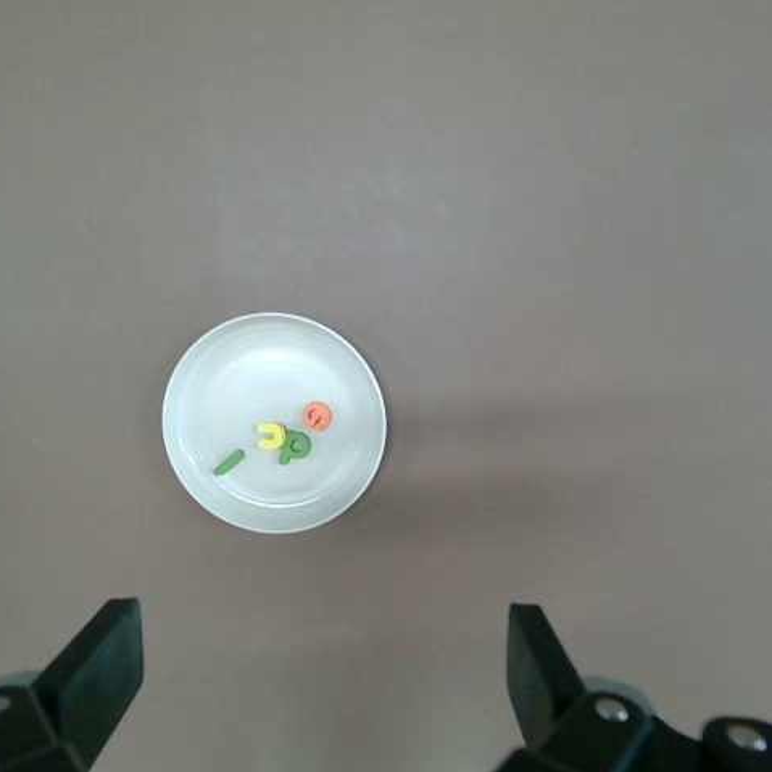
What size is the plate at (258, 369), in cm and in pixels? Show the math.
Physical span ~ 19.8 cm
Edges: (163, 423), (386, 423)
Span in the image = 386 - 163 = 223 px
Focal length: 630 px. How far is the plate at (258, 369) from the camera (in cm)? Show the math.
Depth = focal length * physical span / span in the image = 630 * 19.8 / 223 = 55.9 cm
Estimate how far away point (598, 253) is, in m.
0.55
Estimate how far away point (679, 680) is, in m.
0.59
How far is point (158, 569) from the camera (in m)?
0.60
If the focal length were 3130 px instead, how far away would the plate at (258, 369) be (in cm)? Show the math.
Depth = focal length * physical span / span in the image = 3130 * 19.8 / 223 = 277.9 cm
